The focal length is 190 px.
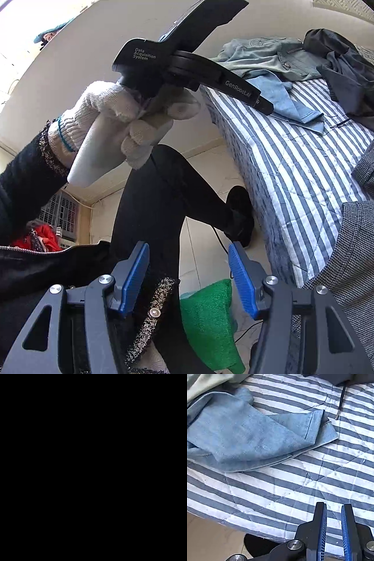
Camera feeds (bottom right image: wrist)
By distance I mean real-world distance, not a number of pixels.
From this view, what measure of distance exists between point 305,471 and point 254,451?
0.066 m

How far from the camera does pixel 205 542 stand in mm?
652

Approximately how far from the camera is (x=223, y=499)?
0.218 meters

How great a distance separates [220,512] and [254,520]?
42 millimetres

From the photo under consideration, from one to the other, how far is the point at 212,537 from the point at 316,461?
1.970 ft

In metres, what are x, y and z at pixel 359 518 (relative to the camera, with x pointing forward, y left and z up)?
(0.200, -0.089, -0.061)

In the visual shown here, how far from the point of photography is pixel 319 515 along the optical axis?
97 mm

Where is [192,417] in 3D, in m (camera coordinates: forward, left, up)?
(0.225, 0.119, 0.061)

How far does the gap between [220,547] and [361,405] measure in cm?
65.5

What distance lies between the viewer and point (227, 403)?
0.223 meters

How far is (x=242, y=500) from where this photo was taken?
217 mm

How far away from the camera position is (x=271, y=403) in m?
0.269

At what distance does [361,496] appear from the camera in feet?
0.693

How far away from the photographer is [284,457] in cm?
22.9

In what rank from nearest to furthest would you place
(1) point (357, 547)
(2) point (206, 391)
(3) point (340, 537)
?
1. (1) point (357, 547)
2. (3) point (340, 537)
3. (2) point (206, 391)

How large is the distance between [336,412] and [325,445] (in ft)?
0.204

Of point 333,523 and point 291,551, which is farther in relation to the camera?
point 333,523

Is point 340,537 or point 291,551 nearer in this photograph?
point 291,551

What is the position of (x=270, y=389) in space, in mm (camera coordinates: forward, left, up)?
(280, 21, 120)

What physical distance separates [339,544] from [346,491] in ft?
0.211

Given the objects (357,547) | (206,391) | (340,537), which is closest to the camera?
(357,547)

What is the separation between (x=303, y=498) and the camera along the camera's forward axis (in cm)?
21.4
